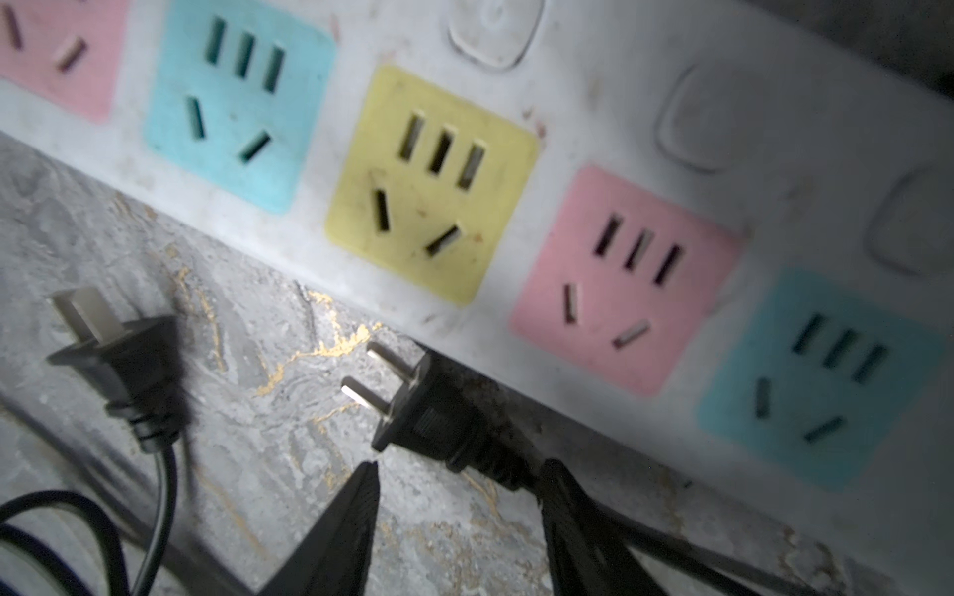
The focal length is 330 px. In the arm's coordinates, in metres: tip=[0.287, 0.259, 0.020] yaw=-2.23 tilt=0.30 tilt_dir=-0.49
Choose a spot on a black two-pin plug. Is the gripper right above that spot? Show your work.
Black two-pin plug: at (423, 407)
Going straight down, the gripper lands at: (464, 481)
Error right in the picture ~ -0.011 m
Error up in the picture ~ 0.023 m
Picture right, in the arm's axes = (cos(yaw), sin(yaw)) = (cos(-2.23), sin(-2.23)) = (-0.612, -0.790)
Picture up, in the arm's axes = (-sin(yaw), cos(yaw)) = (0.790, -0.612)
Move = error right * picture right + error up * picture up = -0.011 * (-0.612, -0.790) + 0.023 * (0.790, -0.612) = (0.025, -0.005) m
Target = tip + move = (0.287, 0.259) + (0.025, -0.005) = (0.312, 0.254) m
Length of the move = sqrt(0.025**2 + (-0.005)**2) = 0.025 m
Lined up (within 0.02 m)? 0.025 >= 0.02, so no
